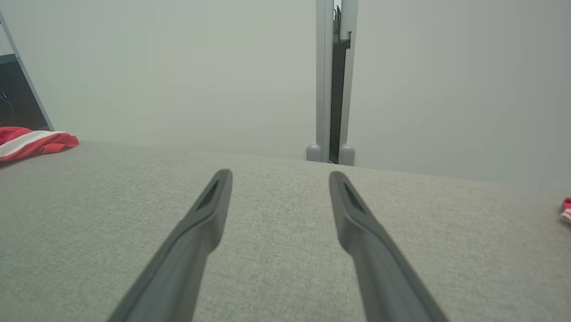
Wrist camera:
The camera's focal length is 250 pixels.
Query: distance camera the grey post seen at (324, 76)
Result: Its depth is about 572 mm.
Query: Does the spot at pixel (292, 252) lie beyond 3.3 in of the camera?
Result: Yep.
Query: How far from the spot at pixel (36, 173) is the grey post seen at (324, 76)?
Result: roughly 542 mm
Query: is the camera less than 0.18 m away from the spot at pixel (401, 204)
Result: Nope.
